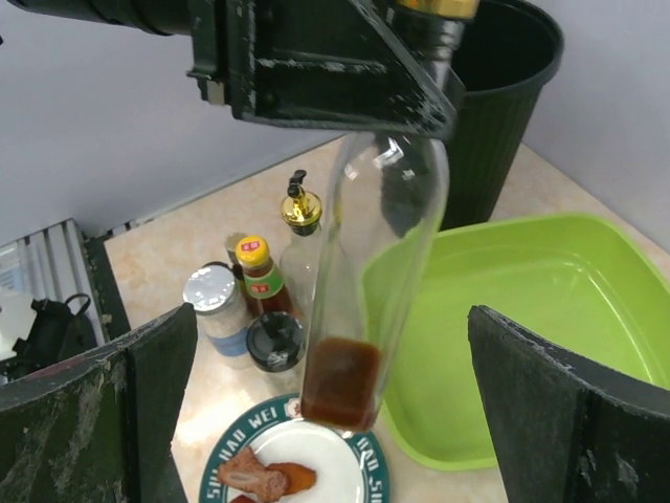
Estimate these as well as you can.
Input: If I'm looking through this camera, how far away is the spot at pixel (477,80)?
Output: Roughly 627 mm from the viewpoint.
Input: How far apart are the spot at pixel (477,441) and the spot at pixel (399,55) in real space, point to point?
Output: Roughly 459 mm.
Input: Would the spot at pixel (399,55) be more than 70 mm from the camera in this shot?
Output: Yep.
